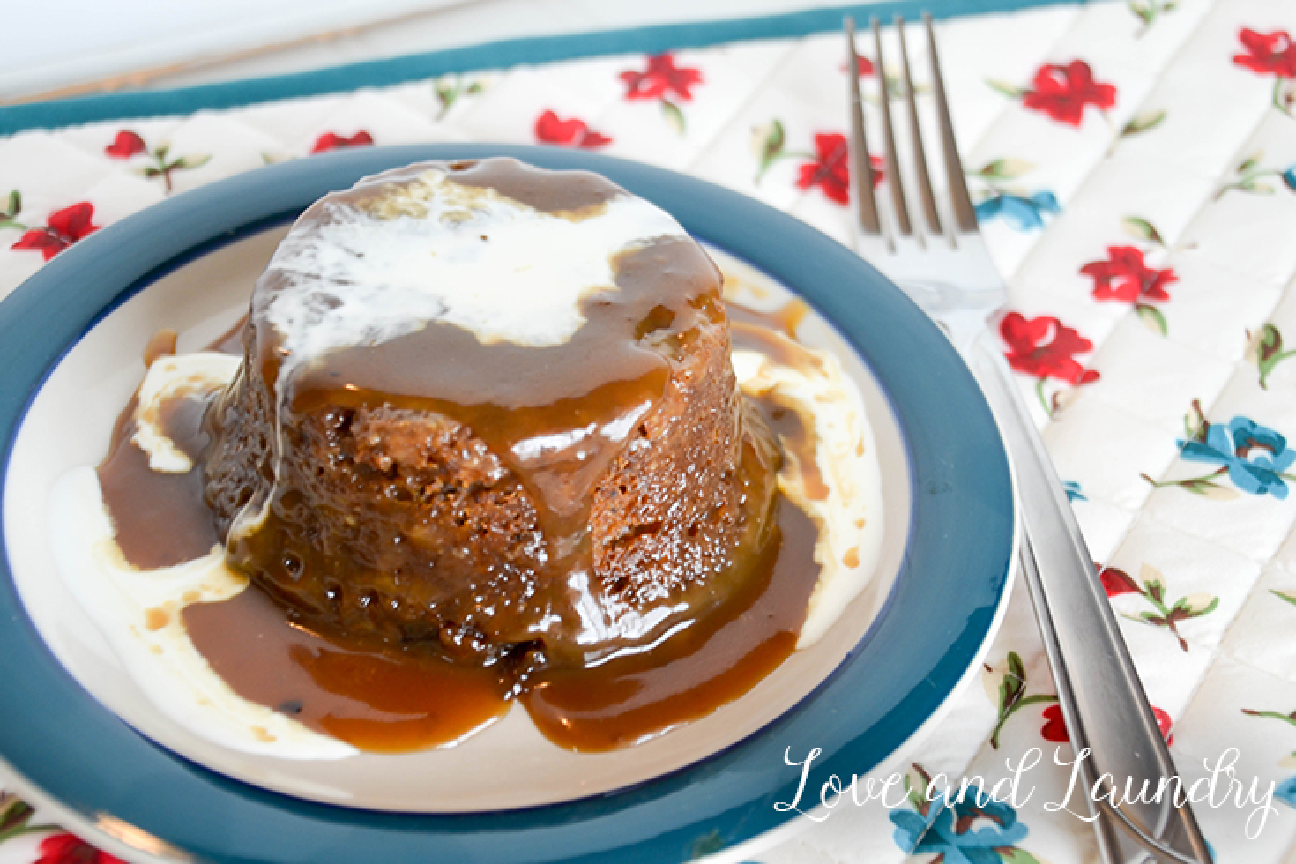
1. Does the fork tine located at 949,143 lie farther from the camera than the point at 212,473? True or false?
true
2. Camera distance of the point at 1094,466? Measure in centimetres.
28.2 cm
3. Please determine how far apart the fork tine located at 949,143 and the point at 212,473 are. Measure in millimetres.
154 mm
